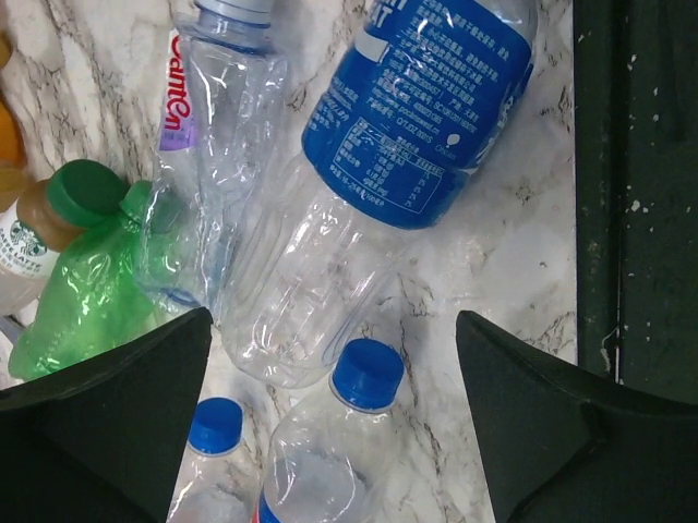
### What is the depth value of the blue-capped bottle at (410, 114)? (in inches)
5.1

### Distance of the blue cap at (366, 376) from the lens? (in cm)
18.5

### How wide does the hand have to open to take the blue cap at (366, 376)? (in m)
0.028

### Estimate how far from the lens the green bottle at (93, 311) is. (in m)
0.257

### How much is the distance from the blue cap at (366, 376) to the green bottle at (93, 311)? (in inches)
7.1

